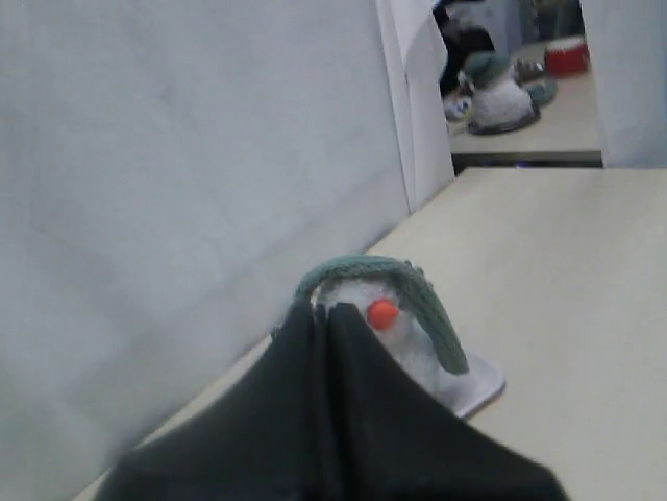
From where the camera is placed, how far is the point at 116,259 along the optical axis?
65.8 centimetres

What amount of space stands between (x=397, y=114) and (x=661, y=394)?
651 millimetres

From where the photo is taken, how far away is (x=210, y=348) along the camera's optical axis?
761 mm

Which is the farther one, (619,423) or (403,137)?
(403,137)

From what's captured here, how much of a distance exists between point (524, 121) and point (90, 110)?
107.8 centimetres

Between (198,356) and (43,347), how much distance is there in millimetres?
209

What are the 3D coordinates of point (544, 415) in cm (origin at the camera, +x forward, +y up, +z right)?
(53.3, -19.4, 21.9)

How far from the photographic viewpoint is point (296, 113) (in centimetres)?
83.8

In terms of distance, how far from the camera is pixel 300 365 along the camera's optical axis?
8.6 centimetres

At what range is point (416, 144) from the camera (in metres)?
1.052

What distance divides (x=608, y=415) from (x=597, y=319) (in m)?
0.153

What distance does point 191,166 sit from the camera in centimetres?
71.8

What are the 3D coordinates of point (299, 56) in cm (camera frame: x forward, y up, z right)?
(83.3, 27.5, -5.1)

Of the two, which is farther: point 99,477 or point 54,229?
point 99,477

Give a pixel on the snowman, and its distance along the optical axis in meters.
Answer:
(402, 330), 0.524 meters

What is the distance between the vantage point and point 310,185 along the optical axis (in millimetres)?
872

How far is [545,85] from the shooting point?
4.951 feet

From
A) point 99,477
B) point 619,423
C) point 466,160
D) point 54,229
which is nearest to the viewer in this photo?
point 619,423
